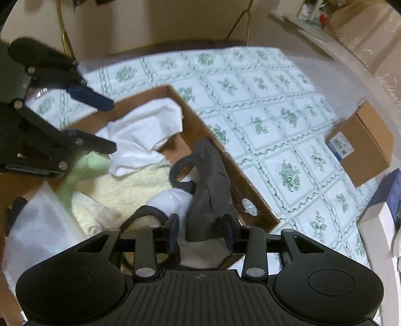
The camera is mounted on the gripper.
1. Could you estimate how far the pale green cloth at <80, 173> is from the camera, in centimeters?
20.0
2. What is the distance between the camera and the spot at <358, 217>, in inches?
10.1
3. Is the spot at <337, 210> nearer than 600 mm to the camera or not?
Yes
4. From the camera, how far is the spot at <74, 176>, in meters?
0.196
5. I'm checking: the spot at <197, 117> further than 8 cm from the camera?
Yes
